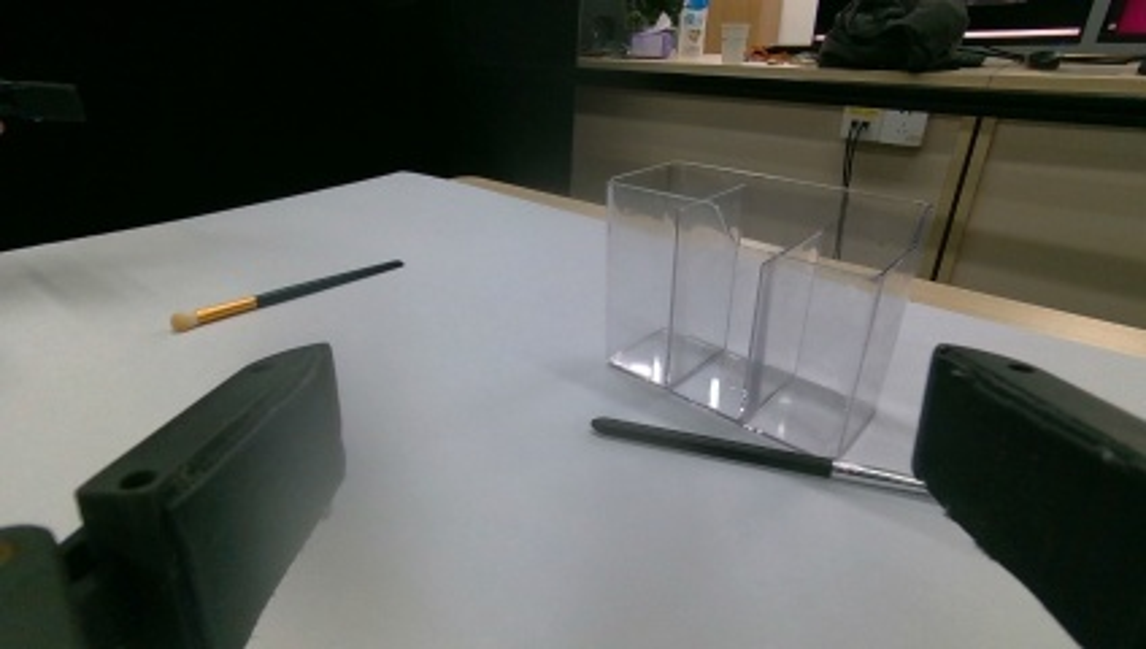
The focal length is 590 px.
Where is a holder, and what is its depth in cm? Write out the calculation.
Pixel: (752, 323)
Endpoints: (608, 281), (895, 333)
Span in the image = sqrt((895 - 608)^2 + (333 - 281)^2) = 292 px
True span ≈ 12.9 cm
Distance from the camera = focal length * true span / span in the image = 590 * 12.9 / 292 = 26.1 cm
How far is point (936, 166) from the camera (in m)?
1.306
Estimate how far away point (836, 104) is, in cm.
104.5
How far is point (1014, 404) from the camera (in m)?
0.065
